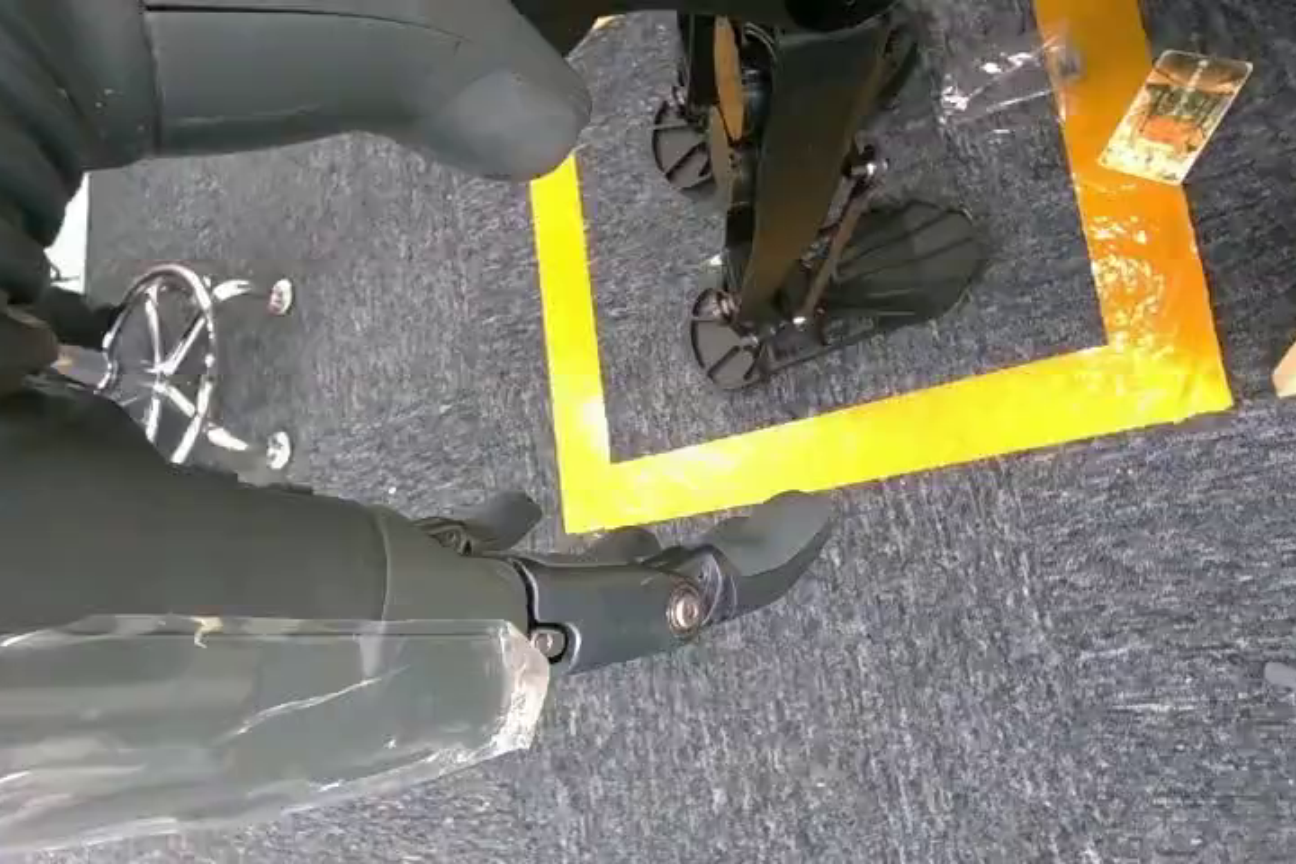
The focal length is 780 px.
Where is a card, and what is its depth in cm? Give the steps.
Location: (1178, 114)
Endpoints: (1138, 175), (1209, 56)
Span in pixels = √((1209 − 1138)² + (175 − 56)²) = 139 px
Physical span ≈ 8.6 cm
Depth = focal length × physical span ÷ span in pixels = 780 × 8.6 ÷ 139 = 48.3 cm
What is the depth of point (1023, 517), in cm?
53.1
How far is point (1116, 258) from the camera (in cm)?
52.0
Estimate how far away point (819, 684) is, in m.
0.59
